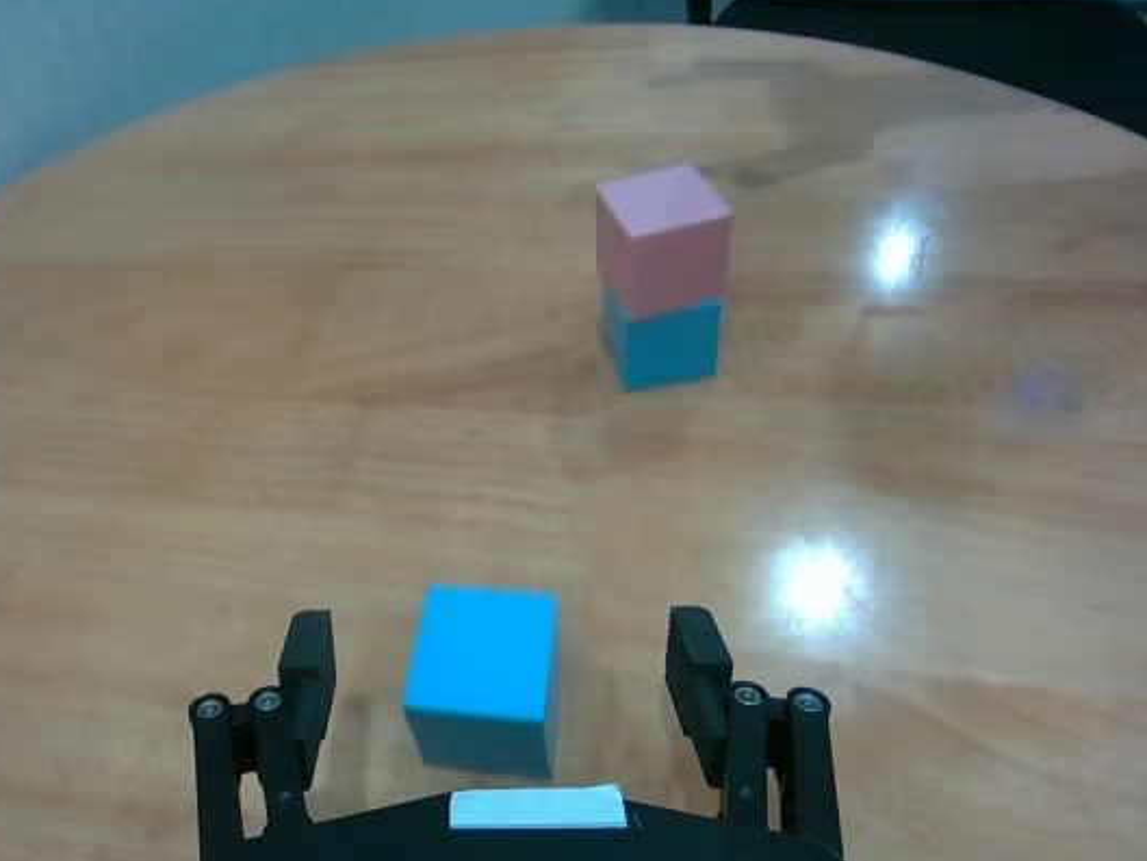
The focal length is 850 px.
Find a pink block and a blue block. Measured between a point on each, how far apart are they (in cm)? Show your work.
Pink block: pixel (662, 220), depth ≈ 23.5 cm
Blue block: pixel (484, 664), depth ≈ 17.9 cm
Gap across the image ≈ 11.7 cm
Depth gap = 23.5 − 17.9 = 5.6 cm
Distance = √(gap across the image² + depth gap²) = √(11.7² + 5.6²) = 13.0 cm
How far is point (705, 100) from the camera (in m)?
0.401
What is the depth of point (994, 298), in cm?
28.0
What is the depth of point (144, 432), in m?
0.292
